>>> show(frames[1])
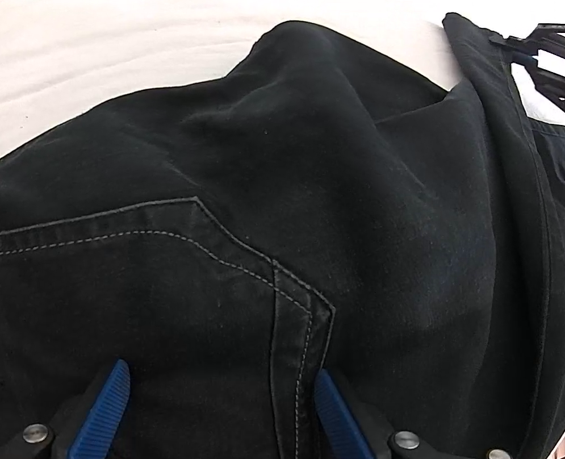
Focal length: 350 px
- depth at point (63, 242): 11.3 cm.
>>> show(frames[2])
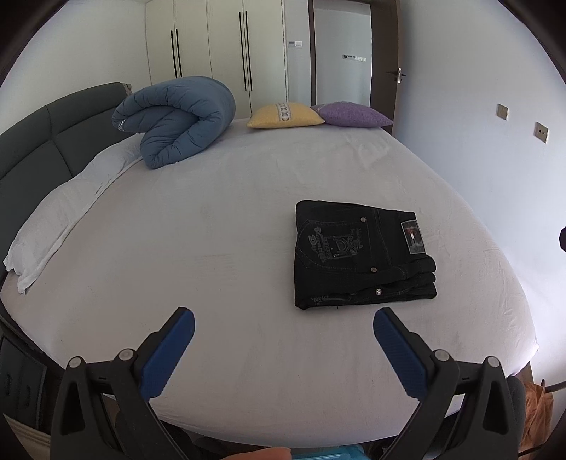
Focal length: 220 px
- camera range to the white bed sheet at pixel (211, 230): 51.2 cm.
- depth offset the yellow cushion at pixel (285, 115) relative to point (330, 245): 62.3 cm.
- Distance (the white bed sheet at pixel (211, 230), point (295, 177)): 33.0 cm.
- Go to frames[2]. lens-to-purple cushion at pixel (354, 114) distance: 101.2 cm.
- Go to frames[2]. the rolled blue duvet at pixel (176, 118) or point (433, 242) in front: Point (433, 242).
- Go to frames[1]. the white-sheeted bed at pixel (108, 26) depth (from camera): 22.4 cm.
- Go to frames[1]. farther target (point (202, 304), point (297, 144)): Point (297, 144).
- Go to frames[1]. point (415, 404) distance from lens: 12.2 cm.
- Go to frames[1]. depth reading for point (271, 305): 13.2 cm.
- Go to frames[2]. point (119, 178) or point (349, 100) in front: Point (119, 178).
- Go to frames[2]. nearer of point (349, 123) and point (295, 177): Point (295, 177).
